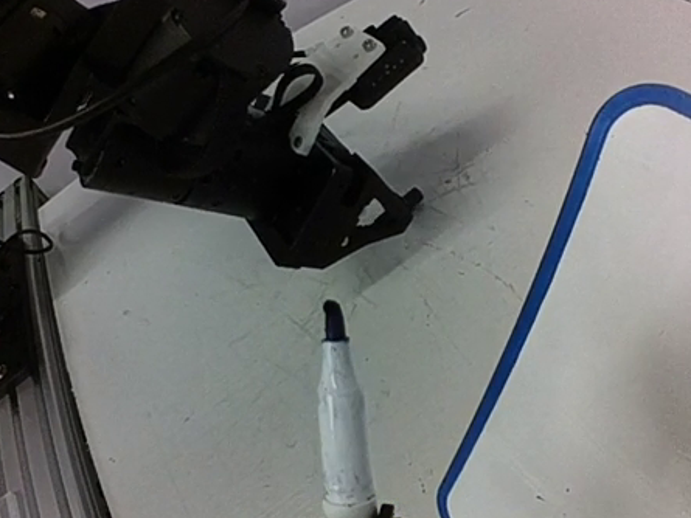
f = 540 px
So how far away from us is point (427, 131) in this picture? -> It's 0.434 meters away.
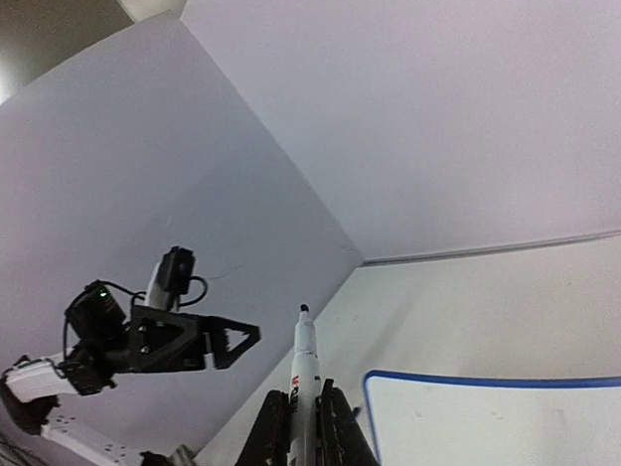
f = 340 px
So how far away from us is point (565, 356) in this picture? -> It's 0.359 meters away.
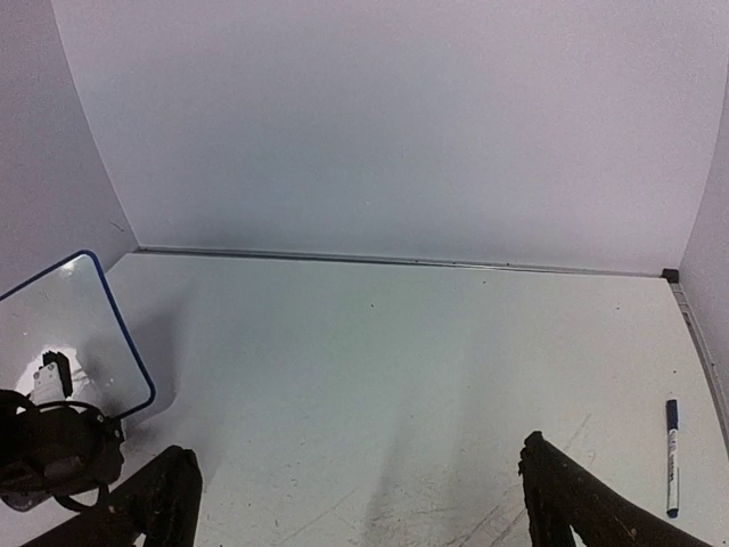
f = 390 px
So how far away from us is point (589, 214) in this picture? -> It's 0.512 meters away.
